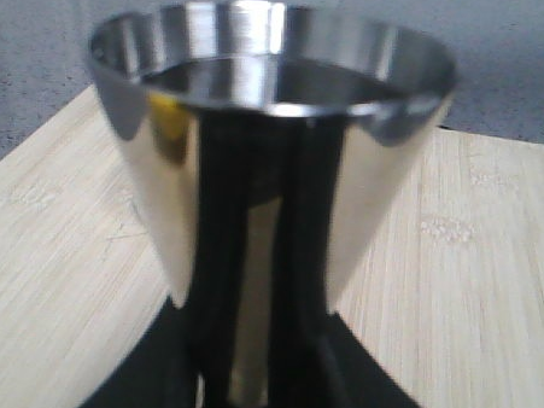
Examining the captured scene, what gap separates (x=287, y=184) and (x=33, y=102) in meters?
0.32

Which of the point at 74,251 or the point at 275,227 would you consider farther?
the point at 74,251

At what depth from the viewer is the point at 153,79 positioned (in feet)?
0.27

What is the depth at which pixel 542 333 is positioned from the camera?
0.20m

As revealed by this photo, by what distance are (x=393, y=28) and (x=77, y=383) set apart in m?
0.14

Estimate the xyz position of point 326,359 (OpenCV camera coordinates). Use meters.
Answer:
(0.008, 0.022, 0.088)

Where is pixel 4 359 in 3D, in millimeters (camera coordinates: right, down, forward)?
(-77, 45, 174)

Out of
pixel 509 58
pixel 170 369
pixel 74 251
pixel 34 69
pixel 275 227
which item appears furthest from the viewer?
pixel 509 58

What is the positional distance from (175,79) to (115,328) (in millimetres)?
122

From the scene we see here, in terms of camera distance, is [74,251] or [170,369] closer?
[170,369]

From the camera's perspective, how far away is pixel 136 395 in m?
0.08

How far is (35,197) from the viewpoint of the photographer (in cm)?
23.6

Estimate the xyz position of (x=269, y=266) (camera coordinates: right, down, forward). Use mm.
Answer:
(0, 7, 66)

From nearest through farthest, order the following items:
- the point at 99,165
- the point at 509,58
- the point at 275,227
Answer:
the point at 275,227
the point at 99,165
the point at 509,58

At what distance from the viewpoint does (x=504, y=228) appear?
24.1 cm

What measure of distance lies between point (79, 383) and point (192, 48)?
0.390 feet

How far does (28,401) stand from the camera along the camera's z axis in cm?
16.5

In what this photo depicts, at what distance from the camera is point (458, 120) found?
35.9 cm

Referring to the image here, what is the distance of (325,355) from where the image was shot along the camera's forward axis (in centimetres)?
8.8

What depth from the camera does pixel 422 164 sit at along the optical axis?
0.28m

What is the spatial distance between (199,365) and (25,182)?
0.18 meters

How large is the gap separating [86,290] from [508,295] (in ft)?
0.47

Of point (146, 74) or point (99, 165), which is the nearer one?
point (146, 74)
